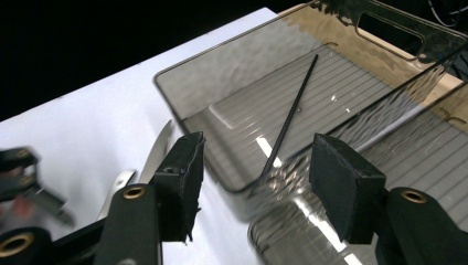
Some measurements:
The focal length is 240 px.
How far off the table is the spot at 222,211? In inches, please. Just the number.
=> 0.0
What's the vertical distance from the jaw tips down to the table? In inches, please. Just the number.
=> 5.1
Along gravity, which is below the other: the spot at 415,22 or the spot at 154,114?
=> spot at 154,114
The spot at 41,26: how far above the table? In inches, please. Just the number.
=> 2.7
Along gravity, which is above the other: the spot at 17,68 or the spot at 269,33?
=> spot at 269,33
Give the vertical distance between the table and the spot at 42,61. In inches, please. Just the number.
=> 1.2
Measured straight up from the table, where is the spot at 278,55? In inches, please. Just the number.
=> 0.8
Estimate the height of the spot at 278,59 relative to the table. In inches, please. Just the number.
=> 0.6
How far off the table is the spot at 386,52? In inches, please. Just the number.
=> 0.9
